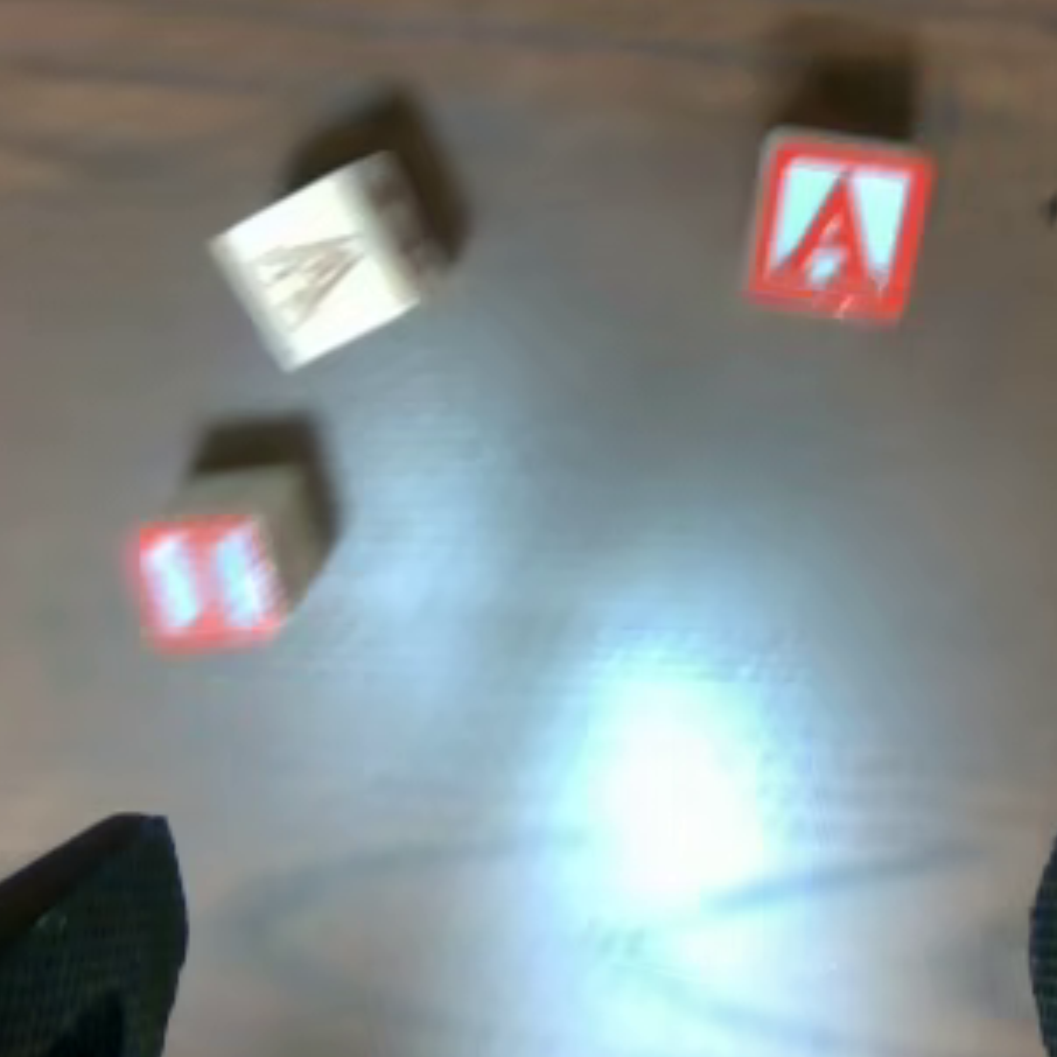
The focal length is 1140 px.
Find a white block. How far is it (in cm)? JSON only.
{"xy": [327, 260], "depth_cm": 22.4}
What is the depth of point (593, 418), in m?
0.262
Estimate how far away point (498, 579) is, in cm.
28.0
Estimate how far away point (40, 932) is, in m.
0.075
